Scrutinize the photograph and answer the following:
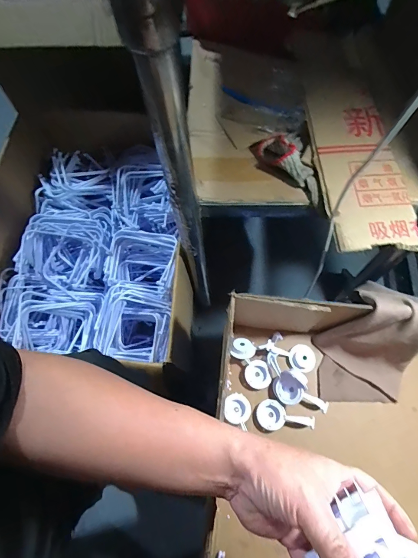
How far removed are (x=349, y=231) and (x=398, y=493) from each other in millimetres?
368

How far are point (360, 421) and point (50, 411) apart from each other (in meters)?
0.43

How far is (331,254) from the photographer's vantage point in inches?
32.78

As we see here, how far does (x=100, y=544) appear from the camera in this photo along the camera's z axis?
68.7 cm

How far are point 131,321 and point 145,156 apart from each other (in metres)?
0.37

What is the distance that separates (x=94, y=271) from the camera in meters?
0.68

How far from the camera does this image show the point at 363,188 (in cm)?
43.7

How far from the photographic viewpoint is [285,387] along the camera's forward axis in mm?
487

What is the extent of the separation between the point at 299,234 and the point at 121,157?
472 millimetres

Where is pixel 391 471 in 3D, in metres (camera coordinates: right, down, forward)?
(0.259, 0.273, 0.470)

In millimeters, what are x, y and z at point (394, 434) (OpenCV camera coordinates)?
(271, 226, 484)

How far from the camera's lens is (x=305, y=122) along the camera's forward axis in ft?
1.56

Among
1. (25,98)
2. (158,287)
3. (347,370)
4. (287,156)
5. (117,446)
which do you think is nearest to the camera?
(117,446)

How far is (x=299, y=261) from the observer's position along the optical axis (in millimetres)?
825

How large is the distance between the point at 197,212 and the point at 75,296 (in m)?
0.37

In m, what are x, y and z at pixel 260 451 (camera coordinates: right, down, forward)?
(0.042, 0.142, 0.273)

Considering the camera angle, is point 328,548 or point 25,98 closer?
point 328,548

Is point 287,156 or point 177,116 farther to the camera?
point 287,156

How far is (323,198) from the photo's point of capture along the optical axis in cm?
44.0

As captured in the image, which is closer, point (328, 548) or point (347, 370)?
point (328, 548)

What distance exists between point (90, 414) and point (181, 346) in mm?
556

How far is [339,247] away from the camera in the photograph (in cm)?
41.3

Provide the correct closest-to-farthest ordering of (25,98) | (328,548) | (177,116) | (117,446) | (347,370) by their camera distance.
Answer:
(328,548), (117,446), (177,116), (347,370), (25,98)
